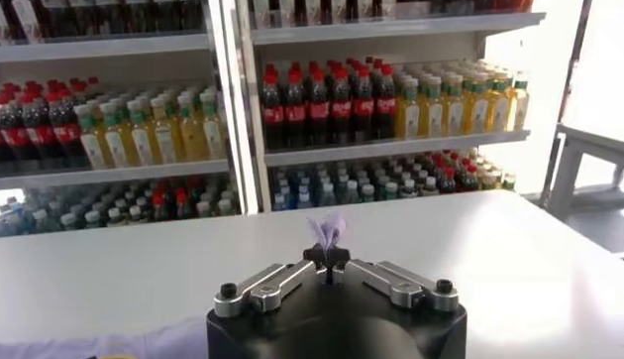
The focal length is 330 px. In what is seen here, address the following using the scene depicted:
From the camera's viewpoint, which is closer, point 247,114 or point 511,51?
point 247,114

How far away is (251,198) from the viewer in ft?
3.15

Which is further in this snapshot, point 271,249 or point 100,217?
point 100,217

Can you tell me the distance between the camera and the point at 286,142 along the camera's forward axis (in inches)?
41.85

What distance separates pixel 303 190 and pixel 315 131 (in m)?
0.22

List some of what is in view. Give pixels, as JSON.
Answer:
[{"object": "small purple tuft", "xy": [326, 230]}]

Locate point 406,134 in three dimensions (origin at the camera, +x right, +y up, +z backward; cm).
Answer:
(30.6, 14.5, -105.8)

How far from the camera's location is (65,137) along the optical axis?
3.238ft

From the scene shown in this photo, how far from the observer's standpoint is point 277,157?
3.365 ft

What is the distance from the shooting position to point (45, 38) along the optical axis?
92.8 cm

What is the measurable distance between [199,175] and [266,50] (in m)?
0.53

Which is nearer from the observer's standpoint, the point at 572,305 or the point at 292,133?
the point at 572,305

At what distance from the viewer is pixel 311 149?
3.417 ft

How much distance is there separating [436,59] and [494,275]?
3.855 ft

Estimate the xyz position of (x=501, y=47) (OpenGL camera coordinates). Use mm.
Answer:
(709, 494, -1213)

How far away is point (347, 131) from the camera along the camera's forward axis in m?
1.05

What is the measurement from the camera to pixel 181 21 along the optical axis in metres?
0.95

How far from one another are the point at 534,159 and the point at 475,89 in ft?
1.33
